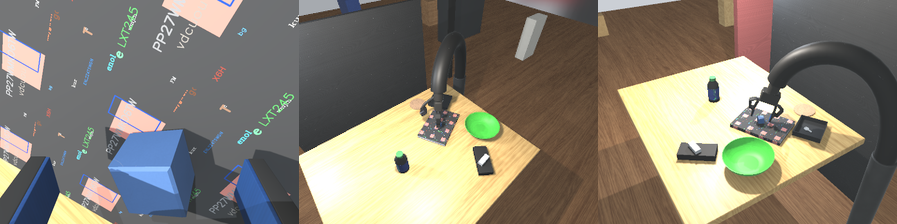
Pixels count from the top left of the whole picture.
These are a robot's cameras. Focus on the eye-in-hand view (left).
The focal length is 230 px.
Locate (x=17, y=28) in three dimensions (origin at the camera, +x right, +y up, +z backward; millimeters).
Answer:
(-56, 36, -96)

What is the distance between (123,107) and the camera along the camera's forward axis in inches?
3.93

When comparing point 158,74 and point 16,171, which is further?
point 16,171

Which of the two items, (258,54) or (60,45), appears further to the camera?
(60,45)

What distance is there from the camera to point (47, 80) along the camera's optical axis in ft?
0.346

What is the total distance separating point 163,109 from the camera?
9.4 cm

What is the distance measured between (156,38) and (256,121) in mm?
48

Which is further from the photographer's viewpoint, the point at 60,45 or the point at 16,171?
the point at 16,171

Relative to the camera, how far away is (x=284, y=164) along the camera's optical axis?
9.0cm

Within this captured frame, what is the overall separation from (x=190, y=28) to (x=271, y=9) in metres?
0.024

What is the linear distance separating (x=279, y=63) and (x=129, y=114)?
0.196ft

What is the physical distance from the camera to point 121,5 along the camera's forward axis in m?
0.078

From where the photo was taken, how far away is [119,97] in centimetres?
9.8

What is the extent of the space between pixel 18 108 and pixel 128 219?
0.300ft

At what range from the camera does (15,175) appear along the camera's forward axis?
18.7 centimetres

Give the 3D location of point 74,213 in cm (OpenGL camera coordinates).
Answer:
(-6.2, -8.4, -18.8)

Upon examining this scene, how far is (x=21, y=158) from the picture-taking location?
0.144 meters
